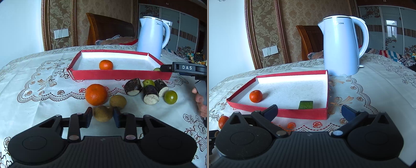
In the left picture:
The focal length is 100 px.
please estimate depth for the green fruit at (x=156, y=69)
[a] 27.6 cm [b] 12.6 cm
[a] 27.6 cm
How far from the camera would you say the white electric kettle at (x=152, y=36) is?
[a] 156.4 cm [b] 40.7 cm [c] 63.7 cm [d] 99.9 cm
[b] 40.7 cm
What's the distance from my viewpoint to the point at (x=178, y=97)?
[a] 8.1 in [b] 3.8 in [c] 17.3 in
[a] 8.1 in
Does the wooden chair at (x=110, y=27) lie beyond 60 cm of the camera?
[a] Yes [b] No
[a] Yes
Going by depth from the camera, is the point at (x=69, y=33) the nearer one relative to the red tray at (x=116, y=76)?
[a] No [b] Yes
[a] No
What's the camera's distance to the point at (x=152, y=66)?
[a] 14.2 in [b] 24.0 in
[a] 14.2 in
